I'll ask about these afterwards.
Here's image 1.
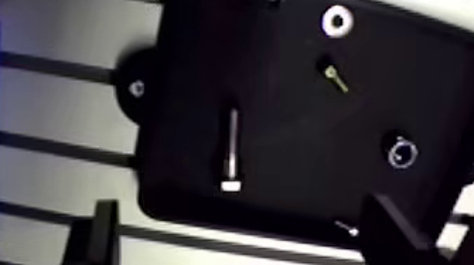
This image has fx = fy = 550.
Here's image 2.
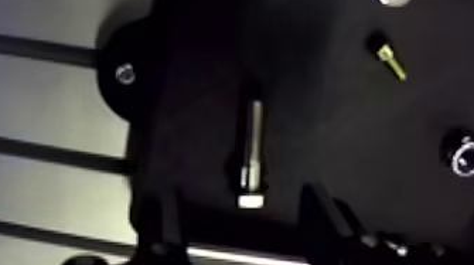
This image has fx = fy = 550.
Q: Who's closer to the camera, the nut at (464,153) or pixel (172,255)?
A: pixel (172,255)
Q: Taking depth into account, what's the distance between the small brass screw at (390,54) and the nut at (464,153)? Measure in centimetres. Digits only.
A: 7
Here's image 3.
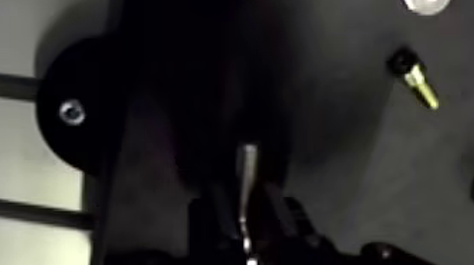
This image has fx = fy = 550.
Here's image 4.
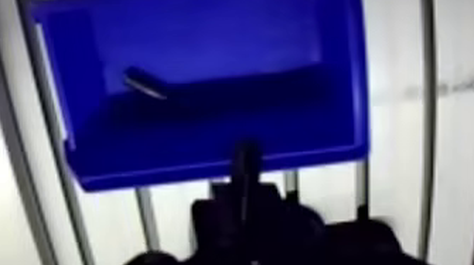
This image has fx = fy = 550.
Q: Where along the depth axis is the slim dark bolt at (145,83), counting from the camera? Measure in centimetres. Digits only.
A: 32
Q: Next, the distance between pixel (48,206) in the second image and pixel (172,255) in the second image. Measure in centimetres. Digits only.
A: 14
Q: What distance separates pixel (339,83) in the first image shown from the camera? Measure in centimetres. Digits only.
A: 30
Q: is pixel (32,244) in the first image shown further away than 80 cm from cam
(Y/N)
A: N
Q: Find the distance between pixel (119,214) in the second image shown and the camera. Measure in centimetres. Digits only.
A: 26
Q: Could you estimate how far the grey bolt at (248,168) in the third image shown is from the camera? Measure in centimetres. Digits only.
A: 17
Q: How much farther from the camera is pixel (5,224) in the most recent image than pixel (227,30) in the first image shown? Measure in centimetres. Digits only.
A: 6
